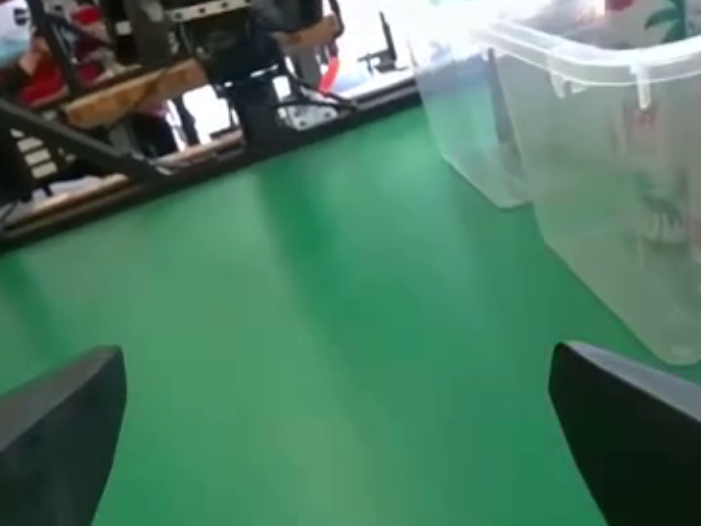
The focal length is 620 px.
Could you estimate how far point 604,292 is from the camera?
0.340 meters

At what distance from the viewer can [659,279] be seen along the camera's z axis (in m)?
0.274

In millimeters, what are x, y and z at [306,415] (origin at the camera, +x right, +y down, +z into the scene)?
(-24, 81, 329)

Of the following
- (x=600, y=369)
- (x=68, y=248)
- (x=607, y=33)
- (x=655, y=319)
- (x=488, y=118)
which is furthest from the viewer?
(x=68, y=248)

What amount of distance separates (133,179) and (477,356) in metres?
0.513

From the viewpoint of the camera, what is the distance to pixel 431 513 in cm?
25.8

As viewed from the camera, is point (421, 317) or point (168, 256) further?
point (168, 256)

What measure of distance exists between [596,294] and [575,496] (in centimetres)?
13.7

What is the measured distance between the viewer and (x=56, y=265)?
24.89 inches

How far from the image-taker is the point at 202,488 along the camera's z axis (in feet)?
0.990

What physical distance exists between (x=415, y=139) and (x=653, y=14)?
1.167ft

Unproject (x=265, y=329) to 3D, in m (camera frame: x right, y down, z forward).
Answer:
(-0.058, 0.045, 0.416)

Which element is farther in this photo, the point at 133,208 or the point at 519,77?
the point at 133,208

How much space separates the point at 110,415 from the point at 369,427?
227 mm

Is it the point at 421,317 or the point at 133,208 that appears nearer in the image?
the point at 421,317

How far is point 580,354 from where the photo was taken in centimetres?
10.3

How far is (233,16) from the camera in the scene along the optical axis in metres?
0.547

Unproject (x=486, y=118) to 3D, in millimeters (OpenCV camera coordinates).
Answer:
(89, -96, 421)

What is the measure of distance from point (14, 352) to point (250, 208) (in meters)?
0.253

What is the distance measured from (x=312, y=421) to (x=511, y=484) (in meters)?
0.108

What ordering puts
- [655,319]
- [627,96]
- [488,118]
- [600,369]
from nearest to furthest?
1. [600,369]
2. [627,96]
3. [655,319]
4. [488,118]

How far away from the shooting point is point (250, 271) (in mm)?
497

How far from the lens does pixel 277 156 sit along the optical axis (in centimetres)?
73.1
